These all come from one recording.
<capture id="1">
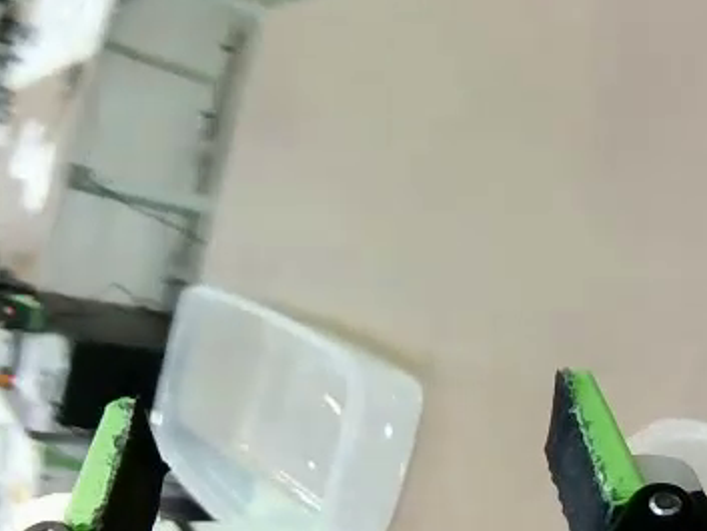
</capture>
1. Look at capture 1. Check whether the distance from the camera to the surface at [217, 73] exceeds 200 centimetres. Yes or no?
yes
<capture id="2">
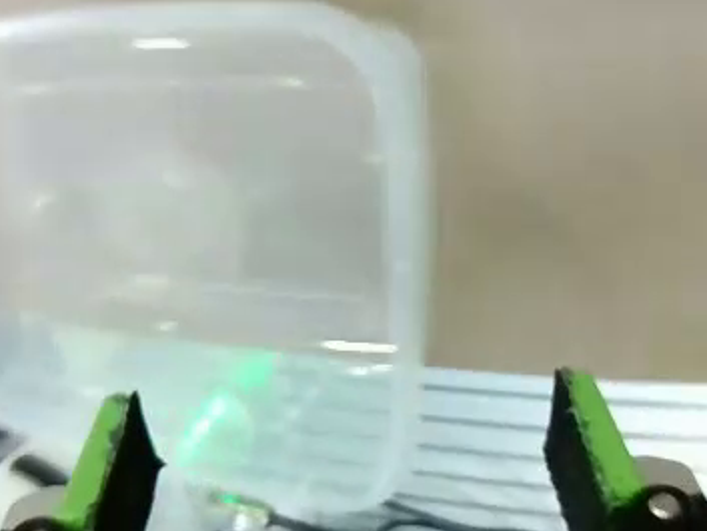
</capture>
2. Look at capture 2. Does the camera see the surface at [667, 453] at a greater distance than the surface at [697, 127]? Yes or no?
yes
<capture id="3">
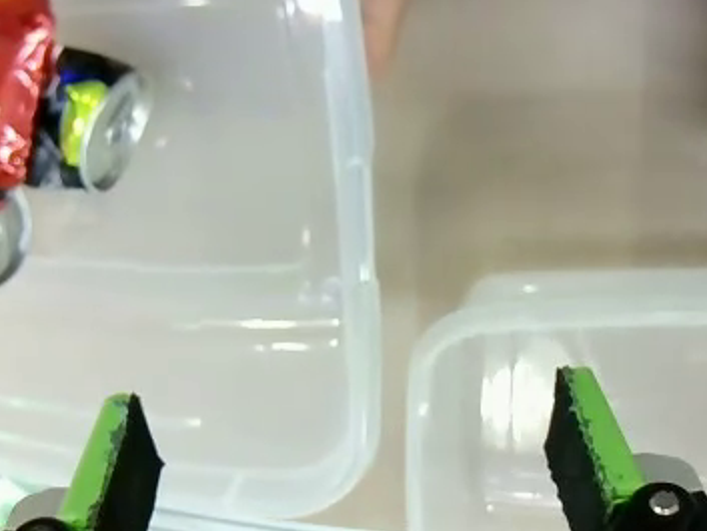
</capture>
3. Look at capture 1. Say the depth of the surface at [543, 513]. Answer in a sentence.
It's 52.1 centimetres away.
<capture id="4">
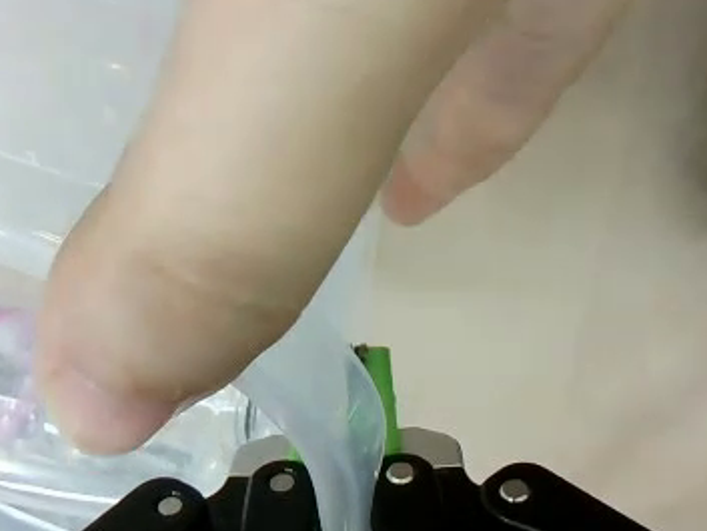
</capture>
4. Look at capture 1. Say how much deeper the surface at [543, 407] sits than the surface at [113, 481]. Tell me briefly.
By about 42.6 centimetres.
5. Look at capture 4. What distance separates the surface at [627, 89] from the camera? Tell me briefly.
27.1 centimetres, roughly.
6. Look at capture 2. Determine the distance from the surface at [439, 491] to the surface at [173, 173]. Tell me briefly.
Close to 36.9 centimetres.
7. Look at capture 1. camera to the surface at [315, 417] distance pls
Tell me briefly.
Approximately 75.0 centimetres.
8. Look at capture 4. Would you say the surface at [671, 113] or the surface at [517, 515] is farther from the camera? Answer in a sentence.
It's the surface at [671, 113].
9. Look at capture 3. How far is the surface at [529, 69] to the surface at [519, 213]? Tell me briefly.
approx 7.8 centimetres
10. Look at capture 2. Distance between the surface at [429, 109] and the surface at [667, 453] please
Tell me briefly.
Estimated: 35.9 centimetres.
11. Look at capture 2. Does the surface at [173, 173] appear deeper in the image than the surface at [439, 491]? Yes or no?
no
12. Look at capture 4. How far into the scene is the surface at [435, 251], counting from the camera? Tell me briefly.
Around 34.9 centimetres.
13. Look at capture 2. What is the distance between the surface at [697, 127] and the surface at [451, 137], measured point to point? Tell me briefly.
approx 10.9 centimetres
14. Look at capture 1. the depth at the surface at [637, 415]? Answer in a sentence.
Its depth is about 47.6 centimetres.
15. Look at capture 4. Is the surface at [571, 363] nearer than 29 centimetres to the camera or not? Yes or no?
no
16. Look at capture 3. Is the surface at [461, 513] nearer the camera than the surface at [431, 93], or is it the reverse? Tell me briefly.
The surface at [431, 93].
